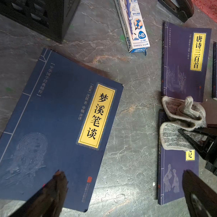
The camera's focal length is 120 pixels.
### How far do I shift left or right to line up with the cloth at (177, 120)? (in centimetres)
11.8 cm to the right

### How far do I shift left or right to line up with the book at (176, 178)? (in centimetres)
12.2 cm to the right

### Would moving the gripper 8 cm in its pointing direction leave it still before the cloth at (177, 120)? (Y/N)
Y

### How far in front of the end effector tip, along its axis, is the book at (176, 178)? (in centimetres)
12.3 cm

